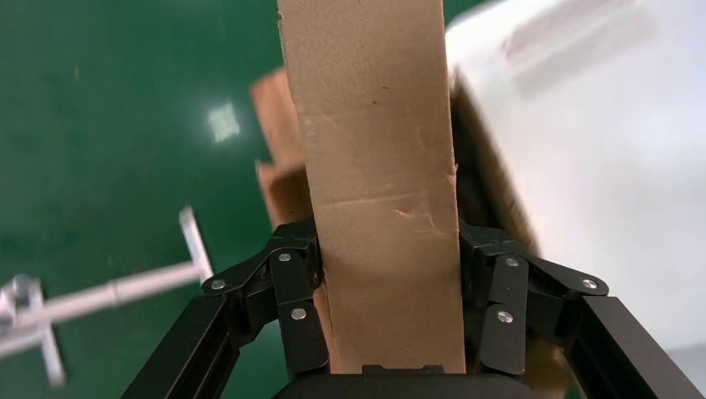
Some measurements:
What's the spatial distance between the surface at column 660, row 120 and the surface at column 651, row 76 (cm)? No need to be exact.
6
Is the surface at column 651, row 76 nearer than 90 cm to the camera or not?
yes
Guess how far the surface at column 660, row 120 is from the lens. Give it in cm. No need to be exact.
49
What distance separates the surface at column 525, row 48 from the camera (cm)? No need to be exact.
52
